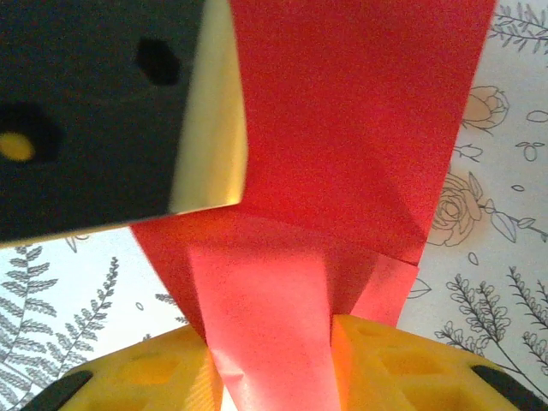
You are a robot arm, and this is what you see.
How far does the spot at pixel (x=337, y=169) lie from the point of view of this shot?
A: 11.0 centimetres
B: 5.5 centimetres
=> A
Quick one: depth of the spot at pixel (x=46, y=349)?
A: 11.1 centimetres
B: 16.3 centimetres
=> A
How far do you reckon the spot at pixel (x=265, y=80) is from the spot at pixel (x=337, y=169)?
A: 2.0 centimetres
B: 14.1 centimetres
C: 3.9 centimetres
D: 7.4 centimetres
=> C
What depth does the camera see the spot at pixel (x=265, y=80) at?
A: 23.2 centimetres
B: 5.5 centimetres
C: 47.7 centimetres
D: 11.3 centimetres
=> D
Using depth, how far is the spot at pixel (x=362, y=262) from the spot at pixel (x=46, y=349)?
A: 5.0 centimetres
B: 10.9 centimetres
=> B
Find the real distance, not the image one, between the spot at pixel (x=267, y=151) and the spot at pixel (x=228, y=314).
A: 2.8 centimetres
B: 5.2 centimetres
=> B
For this image, determine the depth of the spot at pixel (x=228, y=314).
A: 18.5 centimetres
B: 38.5 centimetres
C: 8.9 centimetres
D: 80.0 centimetres
=> C
i need the depth for the spot at pixel (x=267, y=151)
A: 10.9 centimetres
B: 23.8 centimetres
=> A
